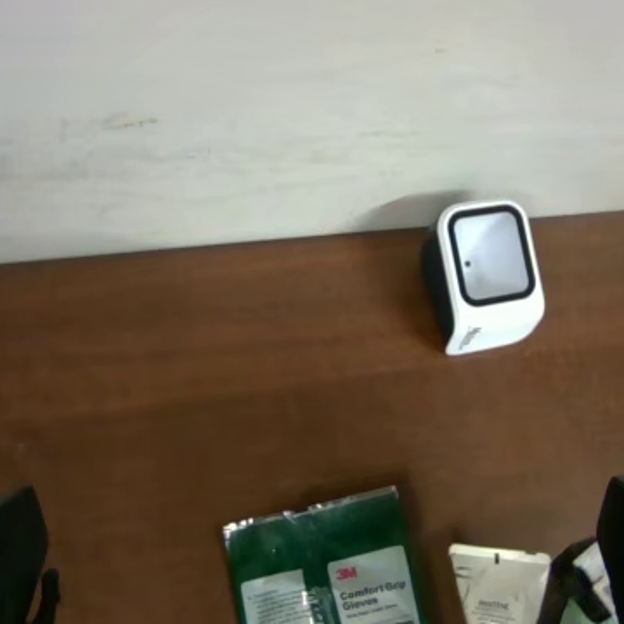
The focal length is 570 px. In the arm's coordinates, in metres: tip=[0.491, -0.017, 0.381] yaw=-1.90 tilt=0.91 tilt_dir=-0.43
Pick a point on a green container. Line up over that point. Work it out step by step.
Green container: at (321, 564)
Spot straight below the gripper: (265, 566)
Gap right in the picture: about 0.044 m
Gap up in the picture: about 0.001 m
Picture right, in the arm's axes = (cos(yaw), sin(yaw)) = (cos(-1.90), sin(-1.90)) = (-0.323, -0.946)
Picture up, in the arm's axes = (-sin(yaw), cos(yaw)) = (0.946, -0.323)
Move = gap right * picture right + gap up * picture up = 0.044 * (-0.323, -0.946) + 0.001 * (0.946, -0.323) = (-0.013, -0.042) m
New position = tip + move = (0.491, -0.017) + (-0.013, -0.042) = (0.478, -0.059) m
Distance to move = sqrt((-0.013)^2 + (-0.042)^2) = 0.044 m
Lined up before the move (within 0.02 m)? 0.044 >= 0.02, so no
